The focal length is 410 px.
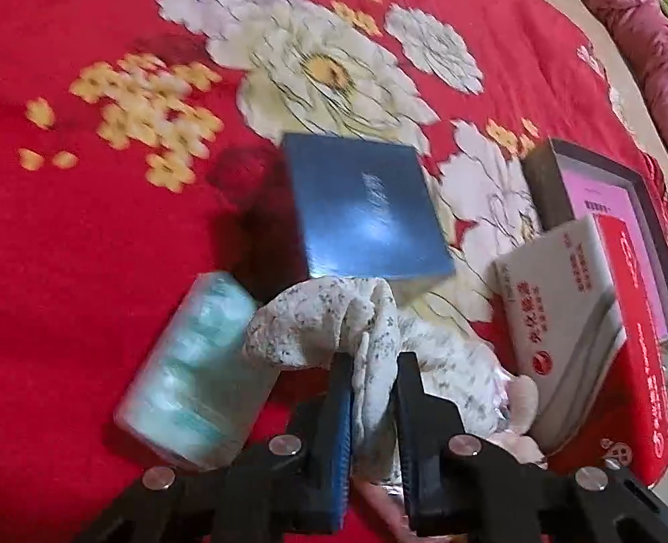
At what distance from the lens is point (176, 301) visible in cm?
18.6

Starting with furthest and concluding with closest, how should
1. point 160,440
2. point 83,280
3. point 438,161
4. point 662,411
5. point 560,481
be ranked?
point 438,161, point 662,411, point 83,280, point 160,440, point 560,481

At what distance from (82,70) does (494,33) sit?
1.443 feet

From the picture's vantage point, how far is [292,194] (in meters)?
0.166

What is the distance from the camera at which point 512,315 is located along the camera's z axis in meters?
0.259

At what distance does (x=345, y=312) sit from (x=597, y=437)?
0.193 m

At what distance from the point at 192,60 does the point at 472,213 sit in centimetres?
22.2

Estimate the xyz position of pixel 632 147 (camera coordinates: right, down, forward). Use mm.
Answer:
(425, -178, 457)

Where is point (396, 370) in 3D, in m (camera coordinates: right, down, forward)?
(0.017, 0.028, 0.113)

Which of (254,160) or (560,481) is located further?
(254,160)

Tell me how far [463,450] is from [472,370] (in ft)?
0.247

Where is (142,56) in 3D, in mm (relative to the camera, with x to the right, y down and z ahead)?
(-126, -134, 217)

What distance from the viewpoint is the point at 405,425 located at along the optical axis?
0.089 metres

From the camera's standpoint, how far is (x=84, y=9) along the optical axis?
0.203 metres

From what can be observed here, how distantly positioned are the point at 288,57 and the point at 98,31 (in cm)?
13.8

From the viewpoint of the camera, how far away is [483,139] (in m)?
0.319

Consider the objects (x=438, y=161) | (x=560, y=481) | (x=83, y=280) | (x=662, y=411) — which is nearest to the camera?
(x=560, y=481)

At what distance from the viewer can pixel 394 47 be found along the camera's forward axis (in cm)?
31.8

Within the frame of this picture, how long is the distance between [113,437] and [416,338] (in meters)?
0.138

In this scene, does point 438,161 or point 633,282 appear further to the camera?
point 438,161

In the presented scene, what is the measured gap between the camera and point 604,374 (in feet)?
0.646

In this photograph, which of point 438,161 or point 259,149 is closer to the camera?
point 259,149

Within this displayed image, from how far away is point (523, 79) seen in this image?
399 millimetres
